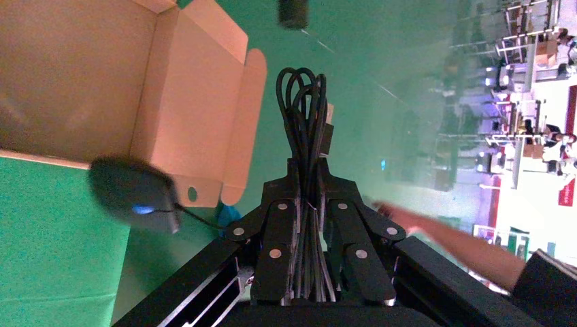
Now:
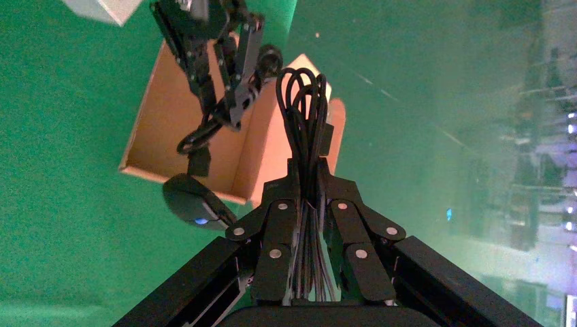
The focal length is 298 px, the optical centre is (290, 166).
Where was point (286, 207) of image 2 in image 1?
on the gripper
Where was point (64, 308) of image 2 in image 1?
out of view
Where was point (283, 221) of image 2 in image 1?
on the gripper
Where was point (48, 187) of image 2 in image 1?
out of view
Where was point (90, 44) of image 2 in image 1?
out of view
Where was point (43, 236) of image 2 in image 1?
out of view
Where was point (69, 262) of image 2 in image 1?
out of view
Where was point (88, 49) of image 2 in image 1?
out of view
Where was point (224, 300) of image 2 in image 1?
on the gripper
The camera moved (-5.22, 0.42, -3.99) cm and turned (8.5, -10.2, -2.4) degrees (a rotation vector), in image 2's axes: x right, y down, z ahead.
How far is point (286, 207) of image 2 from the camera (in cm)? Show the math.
Match in image 1: it moves with the camera, so can't triangulate
Estimated depth ~ 11.4 cm
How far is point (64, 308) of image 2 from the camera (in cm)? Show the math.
Match in image 1: out of view, so can't triangulate
Estimated depth ~ 35.1 cm
